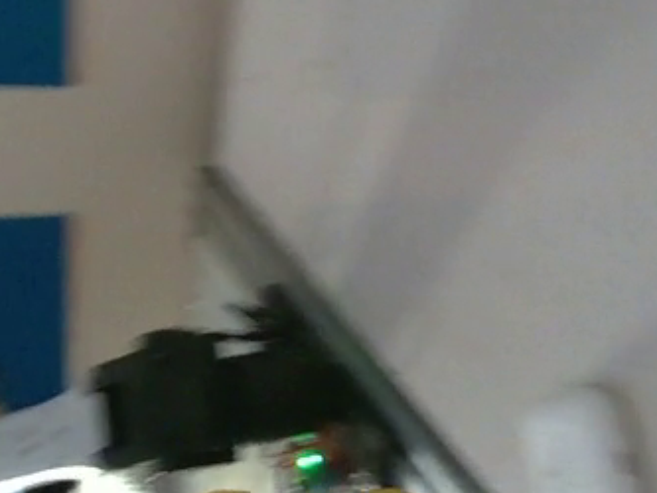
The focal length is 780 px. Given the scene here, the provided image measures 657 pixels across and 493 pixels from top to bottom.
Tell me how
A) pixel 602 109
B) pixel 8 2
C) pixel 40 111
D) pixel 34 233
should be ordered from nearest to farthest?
pixel 602 109, pixel 8 2, pixel 40 111, pixel 34 233

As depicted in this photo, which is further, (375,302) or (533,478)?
(375,302)

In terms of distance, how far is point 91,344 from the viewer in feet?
2.690

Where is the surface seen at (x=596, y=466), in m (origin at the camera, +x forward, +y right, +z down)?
(0.295, 0.101, 0.083)

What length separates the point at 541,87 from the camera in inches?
13.12

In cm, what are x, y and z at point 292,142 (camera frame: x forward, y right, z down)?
(56.7, -2.6, -7.6)

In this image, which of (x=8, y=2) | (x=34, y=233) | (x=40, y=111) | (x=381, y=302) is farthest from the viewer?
(x=34, y=233)

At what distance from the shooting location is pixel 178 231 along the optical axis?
800 mm

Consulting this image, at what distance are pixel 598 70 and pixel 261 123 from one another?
359 millimetres

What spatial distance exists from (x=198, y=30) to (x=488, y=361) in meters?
0.465

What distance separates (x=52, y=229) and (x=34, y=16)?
0.202 meters

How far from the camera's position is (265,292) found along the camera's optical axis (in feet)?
2.050

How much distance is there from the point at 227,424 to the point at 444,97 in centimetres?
23.9

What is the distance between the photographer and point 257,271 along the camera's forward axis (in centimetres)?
64.5

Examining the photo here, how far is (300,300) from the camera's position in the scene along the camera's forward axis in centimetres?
56.9

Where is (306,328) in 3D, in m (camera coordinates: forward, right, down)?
(0.557, -0.016, 0.059)

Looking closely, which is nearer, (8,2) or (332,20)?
(332,20)

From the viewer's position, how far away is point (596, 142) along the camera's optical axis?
0.307 metres

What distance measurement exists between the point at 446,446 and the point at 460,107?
178mm

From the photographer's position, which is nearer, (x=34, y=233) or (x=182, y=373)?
(x=182, y=373)

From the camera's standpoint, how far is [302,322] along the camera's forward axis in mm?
563

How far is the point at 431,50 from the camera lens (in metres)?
0.404

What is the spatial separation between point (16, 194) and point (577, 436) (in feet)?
1.886
